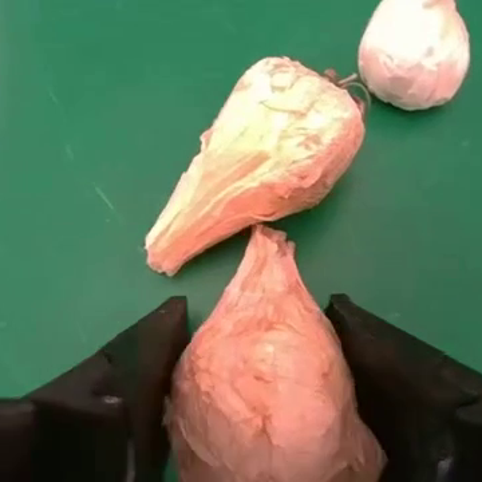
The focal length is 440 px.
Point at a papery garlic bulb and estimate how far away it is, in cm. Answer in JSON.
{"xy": [414, 44], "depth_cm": 11.7}
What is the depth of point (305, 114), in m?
0.103
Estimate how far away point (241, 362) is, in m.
0.079
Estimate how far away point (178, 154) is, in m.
0.133
